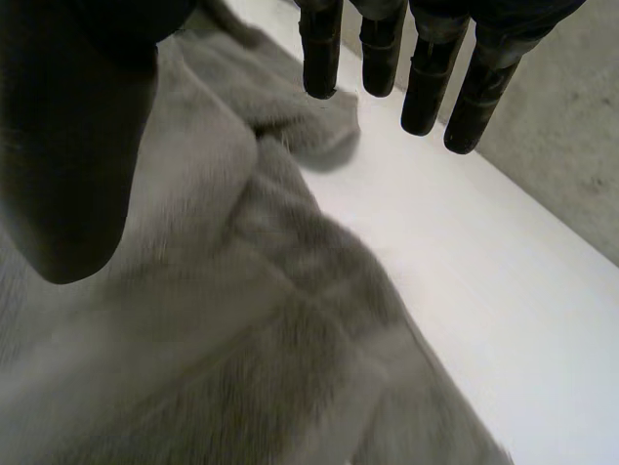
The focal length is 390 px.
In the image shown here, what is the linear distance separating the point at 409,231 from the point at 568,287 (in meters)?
0.222

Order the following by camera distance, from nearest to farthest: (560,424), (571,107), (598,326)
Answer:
(560,424) → (598,326) → (571,107)

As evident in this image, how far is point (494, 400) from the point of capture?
26.1cm

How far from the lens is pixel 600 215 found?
0.592 meters

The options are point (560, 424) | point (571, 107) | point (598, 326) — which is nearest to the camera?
point (560, 424)

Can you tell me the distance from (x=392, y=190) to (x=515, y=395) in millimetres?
217

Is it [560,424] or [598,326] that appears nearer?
[560,424]

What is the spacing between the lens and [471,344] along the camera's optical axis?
28.9cm

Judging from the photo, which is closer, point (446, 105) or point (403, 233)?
point (403, 233)

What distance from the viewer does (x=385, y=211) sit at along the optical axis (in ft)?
1.199

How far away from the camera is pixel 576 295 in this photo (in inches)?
16.81

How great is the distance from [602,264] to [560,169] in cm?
16.0

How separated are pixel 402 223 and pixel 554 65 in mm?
445

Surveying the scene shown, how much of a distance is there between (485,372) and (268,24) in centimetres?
66.1

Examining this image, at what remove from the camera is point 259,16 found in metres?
0.702

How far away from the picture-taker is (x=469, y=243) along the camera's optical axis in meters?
0.396

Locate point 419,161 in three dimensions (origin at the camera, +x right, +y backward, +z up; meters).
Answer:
(0.145, -0.508, 0.093)

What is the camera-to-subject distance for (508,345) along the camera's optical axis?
0.304m

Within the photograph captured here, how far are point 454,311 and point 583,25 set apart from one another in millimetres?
529

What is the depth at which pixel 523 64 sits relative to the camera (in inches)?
24.29

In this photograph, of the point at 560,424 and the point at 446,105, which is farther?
the point at 446,105

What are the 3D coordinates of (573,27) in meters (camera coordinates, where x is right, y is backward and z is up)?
(0.392, -0.568, 0.304)

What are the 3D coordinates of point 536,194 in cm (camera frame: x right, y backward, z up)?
(38.0, -64.3, 6.3)
